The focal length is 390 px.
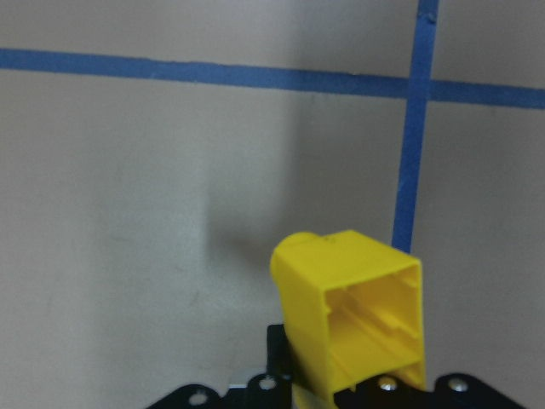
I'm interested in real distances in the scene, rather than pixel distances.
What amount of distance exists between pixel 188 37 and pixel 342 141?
0.301 feet

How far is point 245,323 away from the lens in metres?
0.209

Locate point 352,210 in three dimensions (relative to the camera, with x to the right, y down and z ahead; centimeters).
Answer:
(4.0, 0.2, 20.3)

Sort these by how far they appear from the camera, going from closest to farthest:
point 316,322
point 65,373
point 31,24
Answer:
point 316,322, point 31,24, point 65,373

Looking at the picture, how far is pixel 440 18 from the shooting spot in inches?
7.59

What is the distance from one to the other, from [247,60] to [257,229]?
0.085 m

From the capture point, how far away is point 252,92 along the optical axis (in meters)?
0.197

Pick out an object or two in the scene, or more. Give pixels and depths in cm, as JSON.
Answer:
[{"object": "yellow block", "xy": [349, 315], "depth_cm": 13.3}]

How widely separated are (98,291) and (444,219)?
0.185 m

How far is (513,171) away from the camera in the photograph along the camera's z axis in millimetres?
201

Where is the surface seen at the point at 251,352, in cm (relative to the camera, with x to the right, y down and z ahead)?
(-1.2, 7.8, 21.1)

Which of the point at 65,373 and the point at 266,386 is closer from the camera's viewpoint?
the point at 266,386

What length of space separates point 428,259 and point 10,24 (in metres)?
0.241

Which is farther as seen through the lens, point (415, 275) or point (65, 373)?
point (65, 373)

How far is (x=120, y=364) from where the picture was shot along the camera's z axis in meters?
0.213

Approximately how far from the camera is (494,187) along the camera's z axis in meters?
0.202

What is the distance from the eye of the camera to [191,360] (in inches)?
8.34

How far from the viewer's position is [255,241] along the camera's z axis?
0.205 m
